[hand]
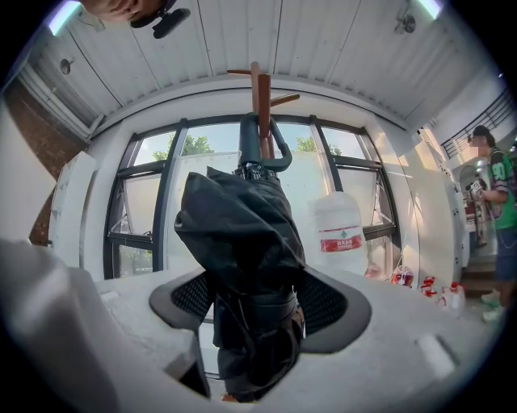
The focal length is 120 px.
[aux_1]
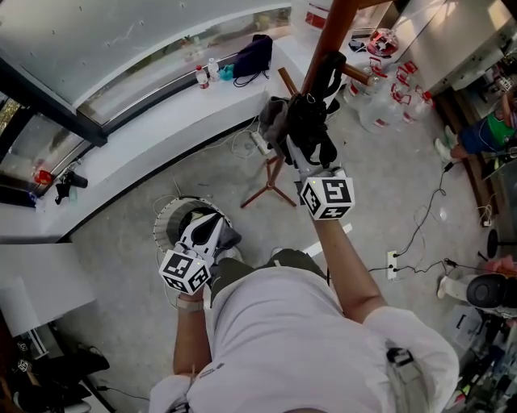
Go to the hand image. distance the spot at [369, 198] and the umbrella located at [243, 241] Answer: roughly 1.803 m
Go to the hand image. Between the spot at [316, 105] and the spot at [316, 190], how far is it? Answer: roughly 1.078 m
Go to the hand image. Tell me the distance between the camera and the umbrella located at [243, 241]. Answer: roughly 0.089 m
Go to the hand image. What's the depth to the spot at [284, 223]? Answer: roughly 0.097 m
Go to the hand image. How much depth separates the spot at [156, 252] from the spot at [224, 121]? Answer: roughly 0.495 m
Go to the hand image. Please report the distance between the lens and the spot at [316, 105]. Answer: roughly 1.151 m
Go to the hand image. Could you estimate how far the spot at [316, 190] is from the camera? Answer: roughly 1.136 m
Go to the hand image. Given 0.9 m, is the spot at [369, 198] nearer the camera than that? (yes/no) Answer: no
